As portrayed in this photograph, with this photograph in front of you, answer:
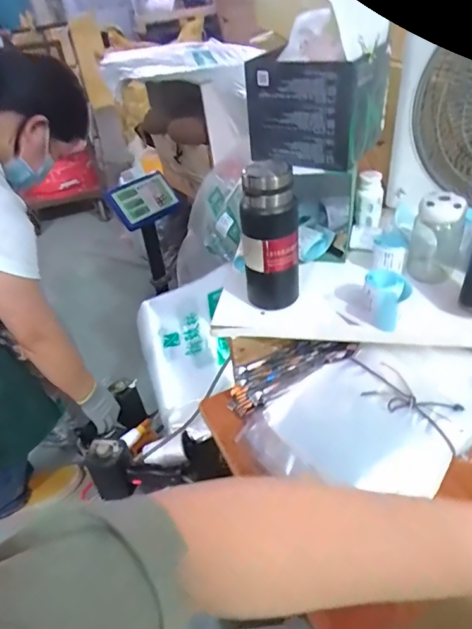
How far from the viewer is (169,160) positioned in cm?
158.9

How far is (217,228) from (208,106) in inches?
13.87

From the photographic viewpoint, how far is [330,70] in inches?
23.38

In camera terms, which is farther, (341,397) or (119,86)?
(119,86)

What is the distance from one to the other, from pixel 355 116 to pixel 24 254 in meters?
0.827

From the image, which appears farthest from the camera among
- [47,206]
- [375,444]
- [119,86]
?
[47,206]

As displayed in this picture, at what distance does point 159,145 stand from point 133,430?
996 millimetres

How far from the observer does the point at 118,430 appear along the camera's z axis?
3.806 ft

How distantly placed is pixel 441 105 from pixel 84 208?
6.851ft

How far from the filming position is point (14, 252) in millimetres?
1035

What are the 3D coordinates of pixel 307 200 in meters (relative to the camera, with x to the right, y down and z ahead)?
(0.132, -0.211, 0.815)

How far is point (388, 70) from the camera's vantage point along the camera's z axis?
0.696 m

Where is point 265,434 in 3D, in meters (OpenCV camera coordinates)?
(0.043, 0.174, 0.636)

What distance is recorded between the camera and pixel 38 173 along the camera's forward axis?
0.866 metres

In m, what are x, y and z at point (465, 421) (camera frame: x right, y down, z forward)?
(0.299, 0.139, 0.570)

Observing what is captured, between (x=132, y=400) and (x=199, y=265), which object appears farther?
(x=199, y=265)

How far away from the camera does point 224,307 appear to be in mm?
707

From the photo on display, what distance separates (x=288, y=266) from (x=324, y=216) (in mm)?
251

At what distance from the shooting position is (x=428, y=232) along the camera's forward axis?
71.4 cm

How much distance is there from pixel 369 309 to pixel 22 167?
0.656 m

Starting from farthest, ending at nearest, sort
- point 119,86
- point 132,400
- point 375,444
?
point 119,86, point 132,400, point 375,444

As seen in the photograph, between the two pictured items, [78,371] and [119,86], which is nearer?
[78,371]

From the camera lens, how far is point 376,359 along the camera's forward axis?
2.152ft
